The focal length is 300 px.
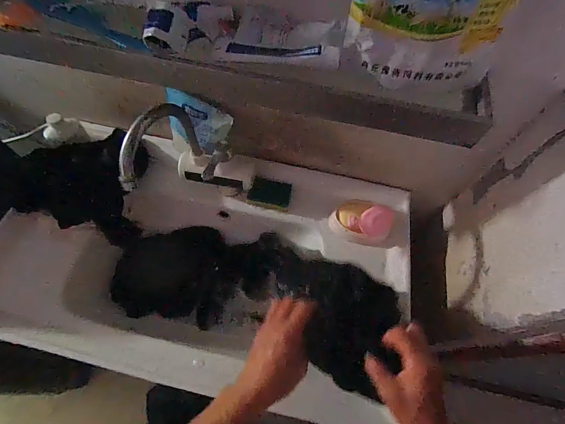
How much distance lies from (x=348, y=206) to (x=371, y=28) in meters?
0.344

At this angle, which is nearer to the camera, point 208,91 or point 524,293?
point 524,293

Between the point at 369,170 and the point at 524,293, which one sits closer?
the point at 524,293

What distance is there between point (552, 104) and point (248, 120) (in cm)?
47.9

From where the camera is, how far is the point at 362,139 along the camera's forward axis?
644 millimetres

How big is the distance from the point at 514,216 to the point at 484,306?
148mm

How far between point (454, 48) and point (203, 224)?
544mm

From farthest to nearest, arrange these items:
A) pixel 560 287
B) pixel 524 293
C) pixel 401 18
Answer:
pixel 524 293 > pixel 560 287 > pixel 401 18

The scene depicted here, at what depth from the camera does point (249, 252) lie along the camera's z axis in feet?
2.155

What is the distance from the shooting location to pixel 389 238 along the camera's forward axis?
606 mm

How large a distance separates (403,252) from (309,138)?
306mm

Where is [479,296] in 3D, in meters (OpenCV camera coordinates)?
(0.323, 0.138, 0.487)

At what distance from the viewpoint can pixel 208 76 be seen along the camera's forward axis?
20.36 inches

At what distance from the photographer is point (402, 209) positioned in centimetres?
65.2

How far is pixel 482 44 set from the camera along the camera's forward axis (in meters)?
0.330

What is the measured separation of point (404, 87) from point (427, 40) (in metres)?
0.056

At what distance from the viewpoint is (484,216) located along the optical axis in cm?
51.8

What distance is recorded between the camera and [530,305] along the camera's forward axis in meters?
0.382

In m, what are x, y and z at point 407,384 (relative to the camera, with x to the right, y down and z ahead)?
(0.142, 0.197, 0.337)

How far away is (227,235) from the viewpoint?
666 mm

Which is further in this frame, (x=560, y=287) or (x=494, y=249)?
(x=494, y=249)

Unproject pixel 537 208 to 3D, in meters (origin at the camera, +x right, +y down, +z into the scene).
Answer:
(0.348, -0.005, 0.406)

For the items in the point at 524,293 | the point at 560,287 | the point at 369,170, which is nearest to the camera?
the point at 560,287
